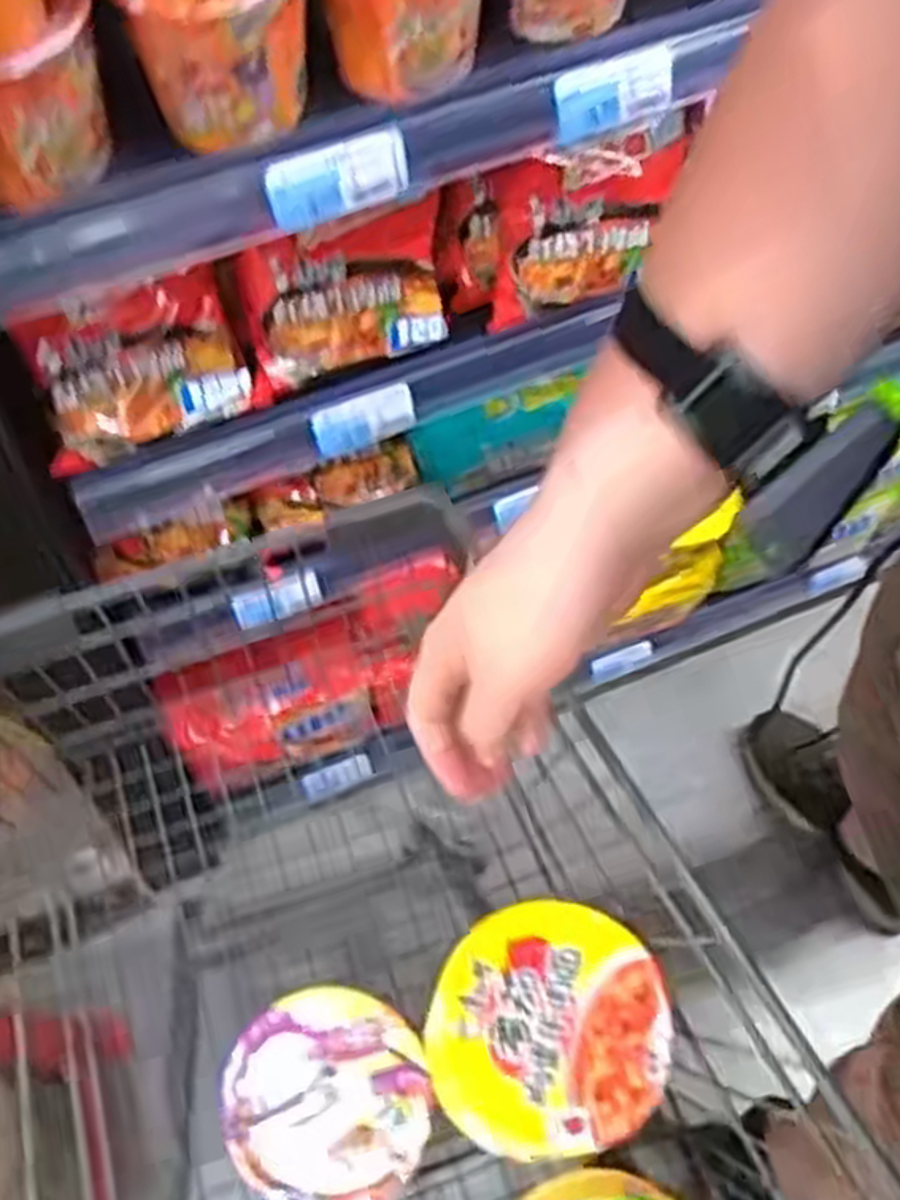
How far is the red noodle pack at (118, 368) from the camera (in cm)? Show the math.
Edge pixels: (43, 397), (235, 332)
True span ~ 14.2 cm
Span in the image = sqrt((235 - 43)**2 + (397 - 332)**2) = 203 px
Focal length ~ 1120 px
Depth = focal length * true span / span in the image = 1120 * 14.2 / 203 = 78.3 cm
